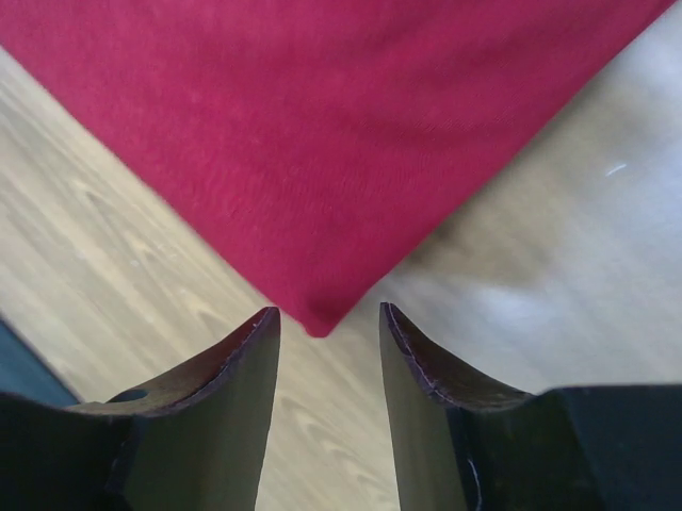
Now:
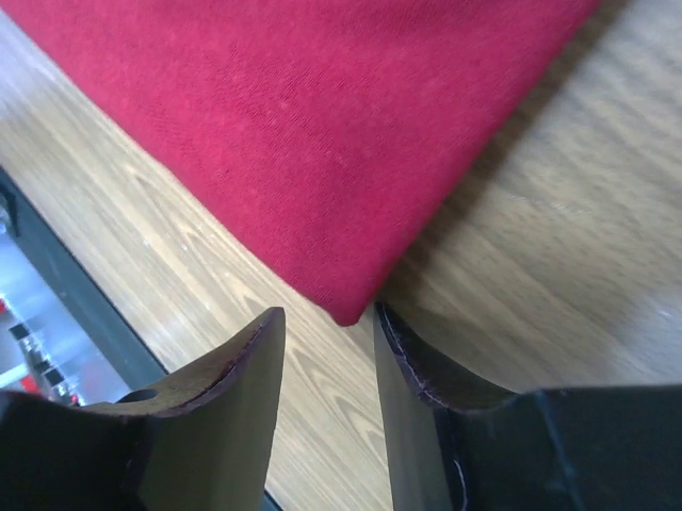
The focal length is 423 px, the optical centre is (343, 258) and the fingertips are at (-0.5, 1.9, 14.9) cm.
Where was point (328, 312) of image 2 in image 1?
[302, 324]
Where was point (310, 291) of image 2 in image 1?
[291, 303]
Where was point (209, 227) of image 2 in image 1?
[173, 247]
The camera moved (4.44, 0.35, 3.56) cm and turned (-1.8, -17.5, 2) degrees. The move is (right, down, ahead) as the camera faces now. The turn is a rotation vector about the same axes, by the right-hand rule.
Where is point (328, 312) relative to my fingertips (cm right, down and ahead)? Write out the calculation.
Same point in image 1: (302, 324)
Lens distortion: small
Corrected for the turn = (302, 324) rotated by (1.8, 17.5, -2) degrees = (435, 311)
Shift in x = 435 - 328 = 107 px
Pixels from centre = 435 - 343 = 92 px
Depth = (focal length * move right - pixels from centre * move ahead) / shift = (423 * 4.44 - 92 * 3.56) / 107 = (1878.12 - 327.52) / 107 = 1550.6 / 107 = 14.5 cm
Right of the camera = (x - centre x) * depth / focal length = (328 - 343) * 14.5 / 423 = -0.5 cm
Down from the camera = (y - centre y) * depth / focal length = (312 - 258) * 14.5 / 423 = 1.9 cm
From the fingertips = (right, down, depth) - fingertips = (-0.5, 1.9, 14.5) - (-0.5, 1.9, 14.9) = (0.0, 0.0, -0.4) cm
Between the fingers? yes
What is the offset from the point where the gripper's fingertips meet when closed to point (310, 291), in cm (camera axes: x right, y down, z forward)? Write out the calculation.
Same point in image 1: (291, 303)
Lens distortion: small
Corrected for the turn = (291, 303) rotated by (1.8, 17.5, -2) degrees = (423, 289)
Shift in x = 423 - 310 = 113 px
Pixels from centre = 423 - 343 = 80 px
Depth = (focal length * move right - pixels from centre * move ahead) / shift = (423 * 4.44 - 80 * 3.56) / 113 = (1878.12 - 284.8) / 113 = 1593.32 / 113 = 14.1 cm
Right of the camera = (x - centre x) * depth / focal length = (310 - 343) * 14.1 / 423 = -1.1 cm
Down from the camera = (y - centre y) * depth / focal length = (291 - 258) * 14.1 / 423 = 1.1 cm
From the fingertips = (right, down, depth) - fingertips = (-1.1, 1.1, 14.1) - (-0.5, 1.9, 14.9) = (-0.6, -0.8, -0.8) cm
Between the fingers? maybe
